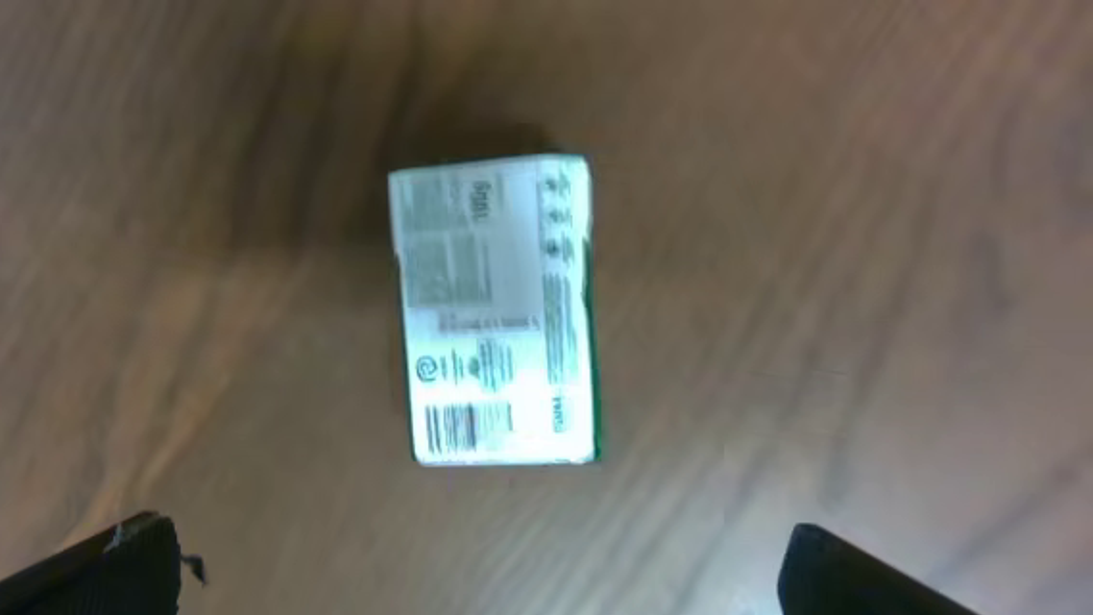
**Question:** From end to end, how long is the green packet?
**Answer:** ~8.5 cm

**Question:** How much is the width of the green packet?
**Answer:** ~5.3 cm

**Question:** depth from camera for the green packet
**Answer:** ~17.3 cm

